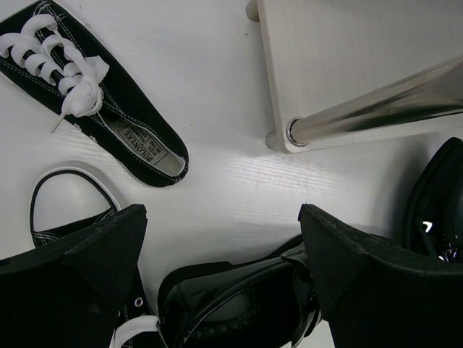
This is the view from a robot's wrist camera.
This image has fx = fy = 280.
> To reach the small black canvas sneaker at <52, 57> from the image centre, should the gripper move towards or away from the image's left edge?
towards
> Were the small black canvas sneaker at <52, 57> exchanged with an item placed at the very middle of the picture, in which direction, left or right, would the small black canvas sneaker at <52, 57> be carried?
right
